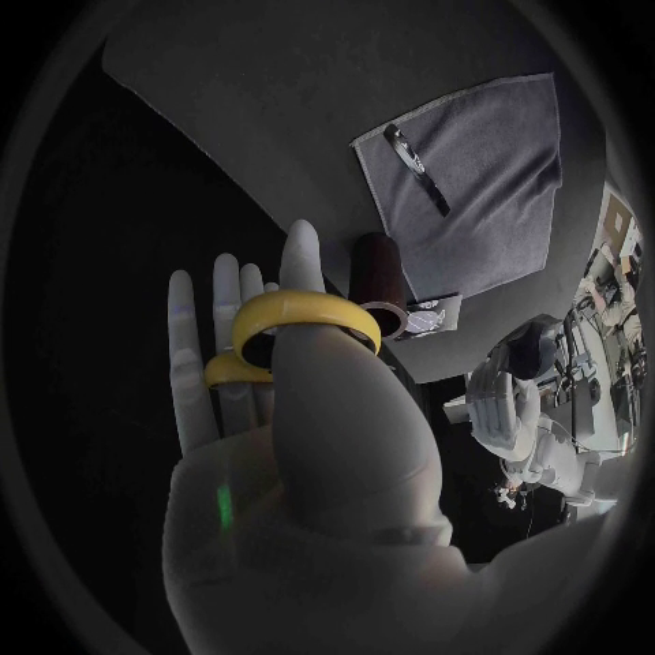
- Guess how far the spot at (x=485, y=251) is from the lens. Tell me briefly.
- Relative to the camera, the spot at (x=485, y=251) sits at a depth of 23.3 centimeters.
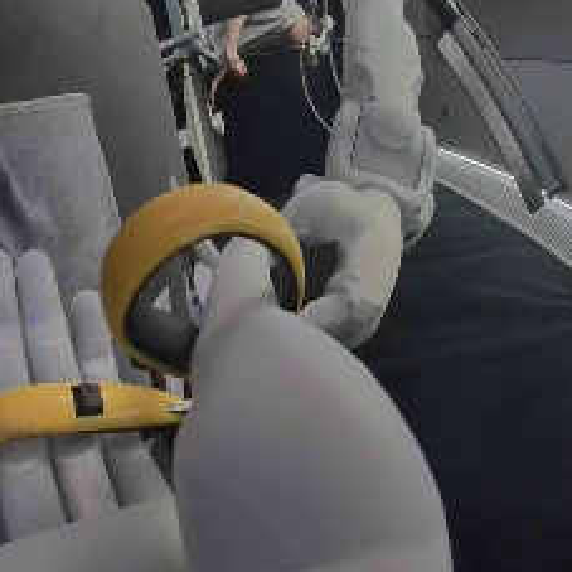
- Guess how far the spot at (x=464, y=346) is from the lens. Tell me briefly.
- Relative to the camera, the spot at (x=464, y=346) sits at a depth of 114.7 centimeters.
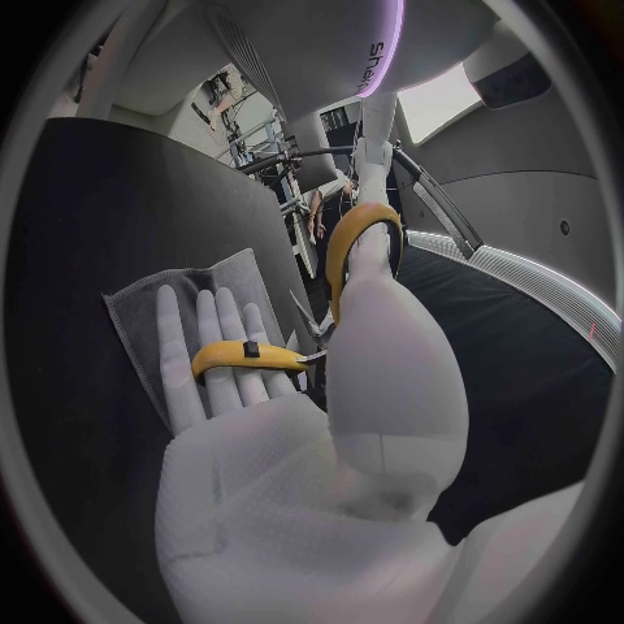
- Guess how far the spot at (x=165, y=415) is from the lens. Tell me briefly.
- Relative to the camera, the spot at (x=165, y=415) sits at a depth of 11.3 centimeters.
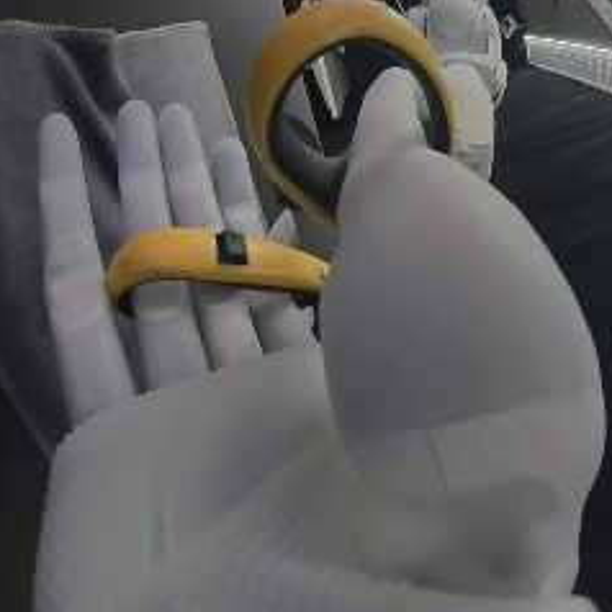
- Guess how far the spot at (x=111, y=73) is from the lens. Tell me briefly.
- Relative to the camera, the spot at (x=111, y=73) sits at a depth of 17.3 centimeters.
